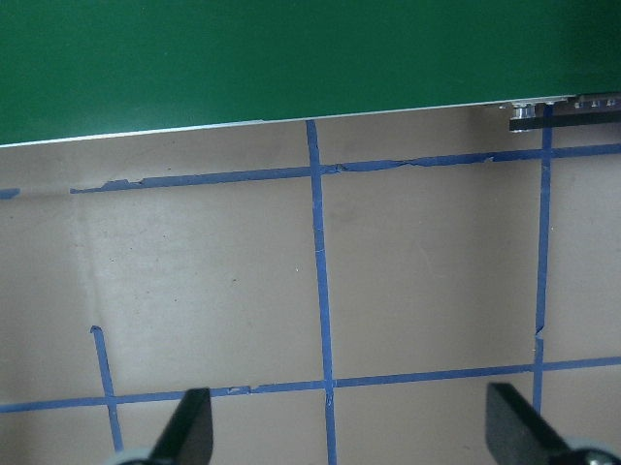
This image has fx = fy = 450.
(1) Is the surface at <76, 321> farther from the camera than the surface at <432, 41>?
[A] No [B] Yes
Solution: [B] Yes
(2) What's the distance from my viewpoint to the surface at <595, 217>?
[A] 33 cm [B] 48 cm [C] 100 cm [D] 69 cm
Solution: [B] 48 cm
(3) Judging from the image, how far is the surface at <432, 41> from the surface at <595, 217>?
[A] 56 cm [B] 19 cm [C] 39 cm [D] 27 cm
Solution: [D] 27 cm
(4) For the surface at <601, 196> and the surface at <357, 95>, whose distance to the camera is larger?
[A] the surface at <357, 95> [B] the surface at <601, 196>
Solution: [B] the surface at <601, 196>
(5) How far does the surface at <601, 196> sit from the surface at <447, 45>?
[A] 44 cm [B] 139 cm [C] 78 cm [D] 25 cm
Solution: [D] 25 cm
(6) What is the distance between the surface at <76, 321> and the surface at <357, 95>, measured point to point?
[A] 38 cm [B] 17 cm
Solution: [A] 38 cm
